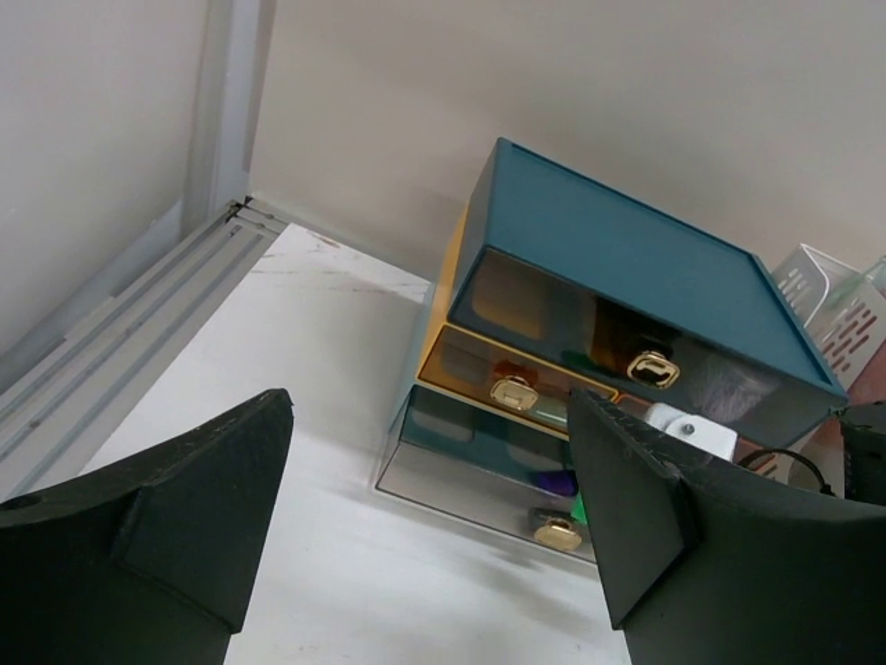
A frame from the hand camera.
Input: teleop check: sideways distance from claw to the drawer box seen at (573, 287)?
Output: 3.9 inches right
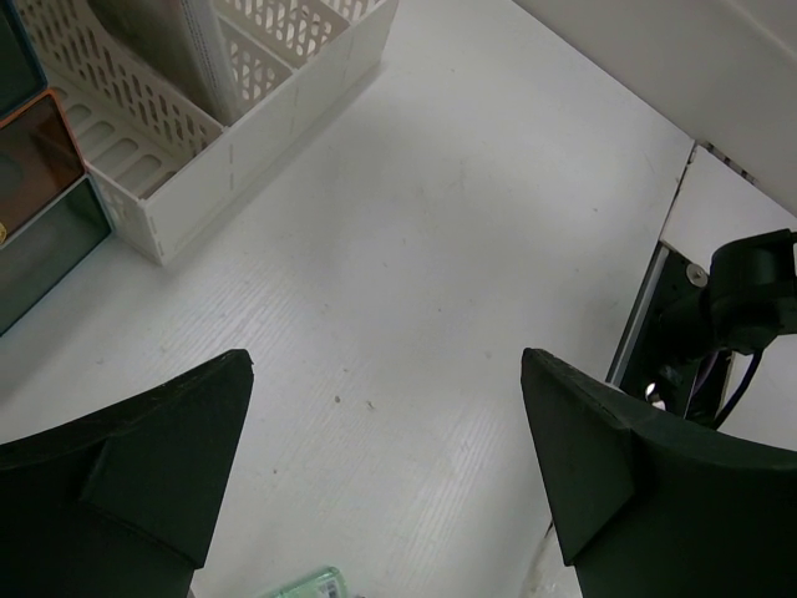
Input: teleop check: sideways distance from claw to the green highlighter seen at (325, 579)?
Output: 1.8 inches left
